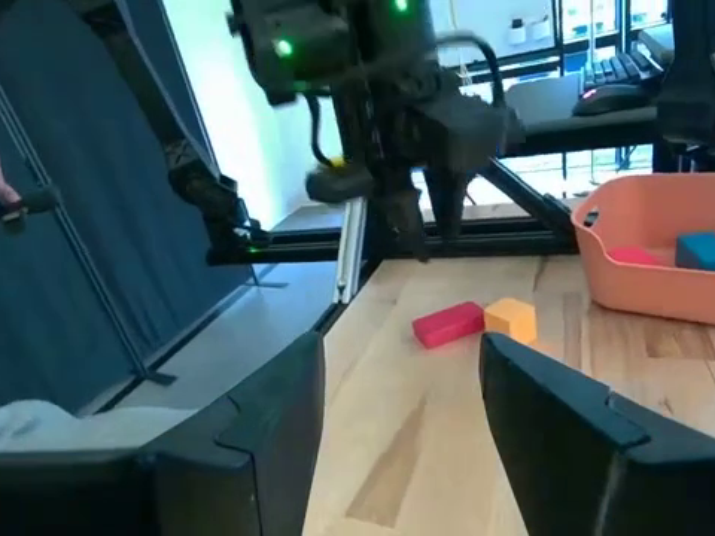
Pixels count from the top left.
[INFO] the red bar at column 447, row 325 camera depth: 41 cm
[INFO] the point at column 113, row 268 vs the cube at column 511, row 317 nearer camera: The cube at column 511, row 317
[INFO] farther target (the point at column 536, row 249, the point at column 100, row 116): The point at column 100, row 116
